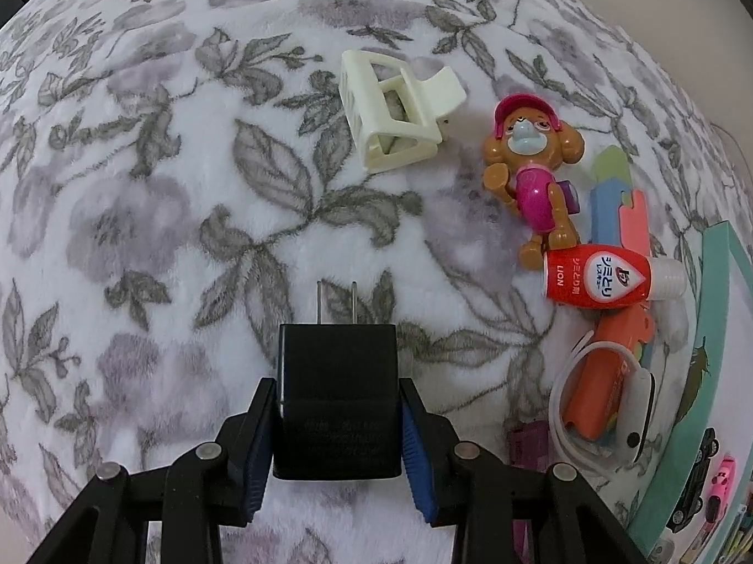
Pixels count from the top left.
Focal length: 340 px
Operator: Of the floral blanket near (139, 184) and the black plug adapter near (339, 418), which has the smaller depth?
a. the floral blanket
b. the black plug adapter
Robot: b
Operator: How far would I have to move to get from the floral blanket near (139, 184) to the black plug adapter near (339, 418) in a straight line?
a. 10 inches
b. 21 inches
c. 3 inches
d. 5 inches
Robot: d
